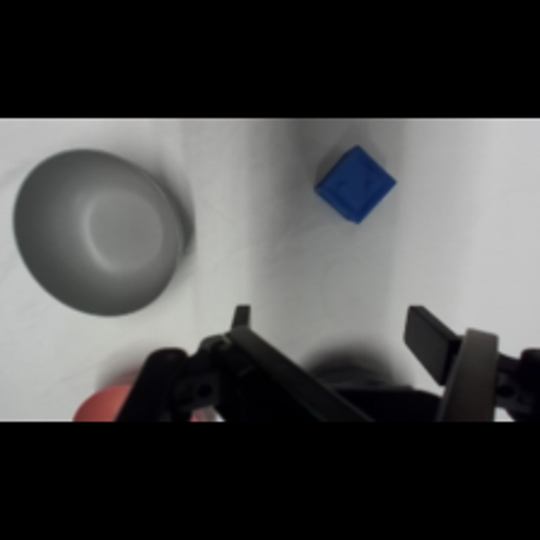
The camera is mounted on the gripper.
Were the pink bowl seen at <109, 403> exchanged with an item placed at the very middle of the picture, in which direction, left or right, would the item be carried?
Left.
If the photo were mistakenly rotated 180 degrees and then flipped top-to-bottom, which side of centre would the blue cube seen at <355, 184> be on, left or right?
Left.
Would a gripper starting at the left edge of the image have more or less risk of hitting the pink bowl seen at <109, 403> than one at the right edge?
More.
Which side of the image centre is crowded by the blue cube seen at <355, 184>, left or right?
Right.
